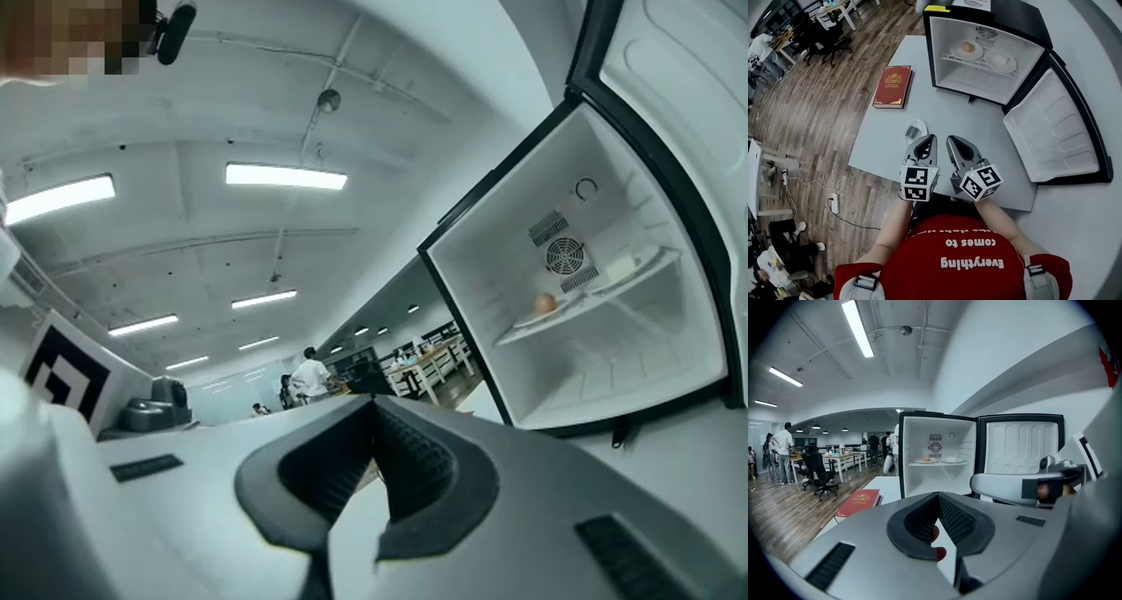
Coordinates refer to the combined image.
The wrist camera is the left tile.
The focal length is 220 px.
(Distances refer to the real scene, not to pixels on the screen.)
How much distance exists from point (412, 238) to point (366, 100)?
1.903 metres

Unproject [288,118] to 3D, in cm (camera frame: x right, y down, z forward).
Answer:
(-77.7, -162.9, 153.1)

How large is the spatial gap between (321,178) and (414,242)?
162.8 centimetres

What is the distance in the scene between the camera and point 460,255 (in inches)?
18.93

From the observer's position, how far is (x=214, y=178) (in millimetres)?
1803

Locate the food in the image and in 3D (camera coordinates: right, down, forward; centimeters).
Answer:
(546, 305), at (33.8, 1.2, 35.8)

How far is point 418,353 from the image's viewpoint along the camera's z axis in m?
3.342

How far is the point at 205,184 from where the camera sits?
1.803 meters

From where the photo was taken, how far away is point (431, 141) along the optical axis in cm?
241.1

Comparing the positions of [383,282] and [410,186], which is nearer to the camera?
[410,186]

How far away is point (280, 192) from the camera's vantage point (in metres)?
2.438

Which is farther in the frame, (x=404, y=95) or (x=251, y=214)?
(x=251, y=214)

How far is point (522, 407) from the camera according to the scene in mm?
368

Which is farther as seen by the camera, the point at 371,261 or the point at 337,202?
the point at 371,261

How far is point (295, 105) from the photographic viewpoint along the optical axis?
1443mm

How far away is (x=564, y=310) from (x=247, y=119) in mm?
2368

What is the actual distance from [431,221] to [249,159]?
2.310 m

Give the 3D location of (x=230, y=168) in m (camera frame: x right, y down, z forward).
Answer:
(-1.168, -1.060, 1.417)
